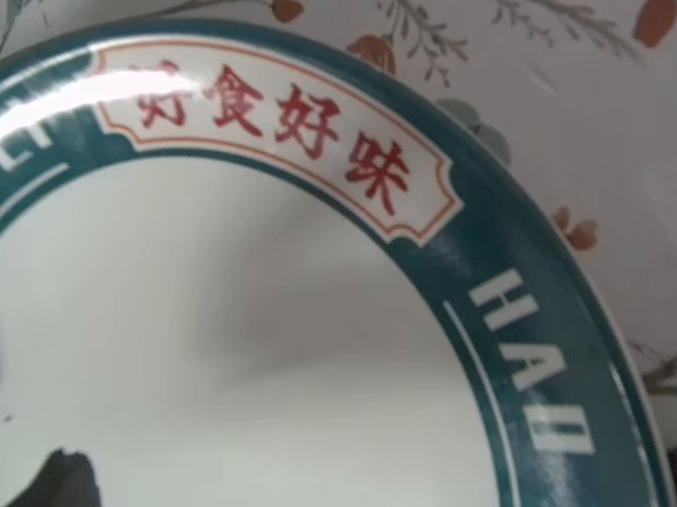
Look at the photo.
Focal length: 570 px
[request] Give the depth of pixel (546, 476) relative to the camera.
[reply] Approx. 0.098 m
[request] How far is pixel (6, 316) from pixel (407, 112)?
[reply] Approx. 0.110 m
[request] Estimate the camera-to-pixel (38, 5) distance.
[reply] Approx. 0.164 m
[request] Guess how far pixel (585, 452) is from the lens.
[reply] Approx. 0.092 m
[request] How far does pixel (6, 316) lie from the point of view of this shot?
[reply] Approx. 0.145 m
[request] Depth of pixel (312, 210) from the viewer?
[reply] Approx. 0.110 m
